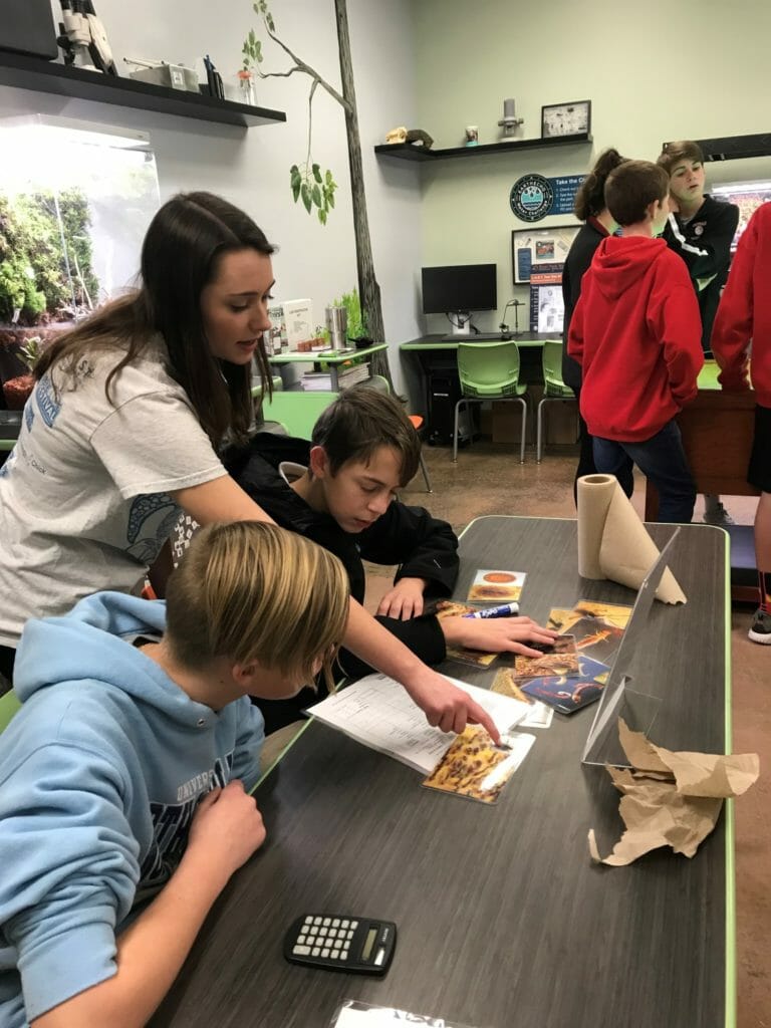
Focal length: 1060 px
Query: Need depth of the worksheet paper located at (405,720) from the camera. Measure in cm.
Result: 147.9cm
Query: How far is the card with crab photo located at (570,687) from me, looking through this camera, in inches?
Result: 60.0in
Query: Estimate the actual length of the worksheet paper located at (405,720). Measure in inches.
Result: 11.7in
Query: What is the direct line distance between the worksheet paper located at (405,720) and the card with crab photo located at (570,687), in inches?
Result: 9.7in
